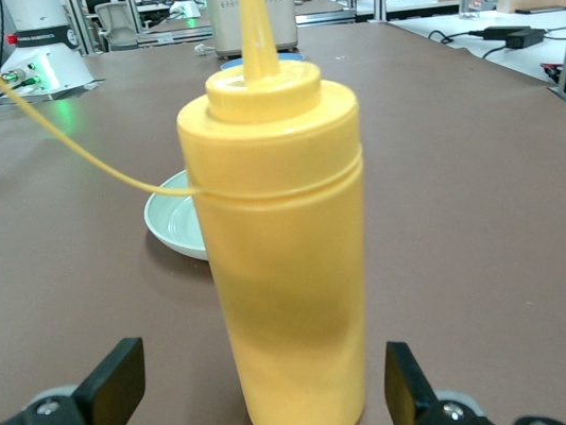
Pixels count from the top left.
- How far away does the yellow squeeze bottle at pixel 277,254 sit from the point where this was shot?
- 13.6 centimetres
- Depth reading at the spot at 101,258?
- 36.7 centimetres
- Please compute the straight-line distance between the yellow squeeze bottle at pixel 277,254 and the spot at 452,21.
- 154.7 centimetres
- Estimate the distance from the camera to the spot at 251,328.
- 15.8 centimetres
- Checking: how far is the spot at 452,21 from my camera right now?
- 139.1 centimetres
